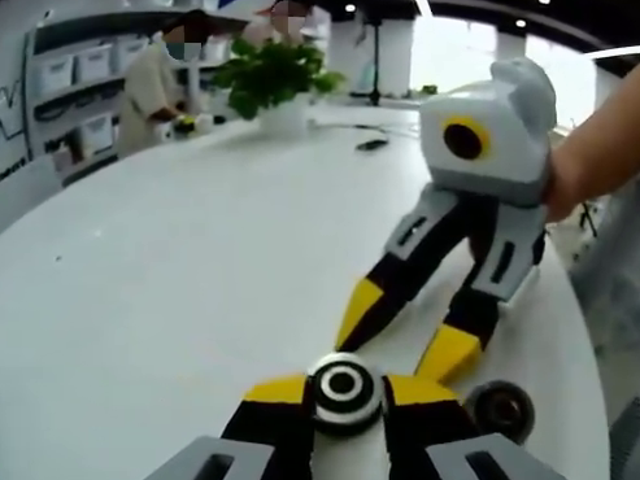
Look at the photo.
> Give me the depth of the small metal wheel near <345, 387>. [centimetres] Round it. Use a full sentence.
The camera sees the small metal wheel near <345, 387> at a depth of 12 cm.
> What's the spatial distance between the point at <478, 35> and the small metal wheel near <345, 387> (centimetres)? Round it. Use a full sentence.
The segment joining the point at <478, 35> and the small metal wheel near <345, 387> has a length of 545 cm.
> I need to know which of the point at <492, 396> and the point at <478, 35> is farther from the camera. Use a full sentence.
Given the point at <492, 396> and the point at <478, 35>, the farther one from the lens is the point at <478, 35>.
> How far into the scene is the point at <199, 352>, counting from the camera (centimetres)? Round it. Tell me briefly.
The point at <199, 352> is at a depth of 16 cm.
> I want to know how far the point at <233, 382> is from the camera. [centimetres] Round it. Use a full sentence.
From where the picture was taken, the point at <233, 382> is about 14 cm away.
> Work out how far the point at <386, 296> is from the camera's viewpoint. [centimetres] Round it. Use a full sentence.
In camera coordinates, the point at <386, 296> has a depth of 15 cm.
> distance from camera to the point at <406, 64> (centimetres)? Round it. Use a full sentence.
Judging by eye, the point at <406, 64> is 384 cm from the camera.
> Is the camera more than 5 cm away from the point at <516, 278>? (yes/no)
yes
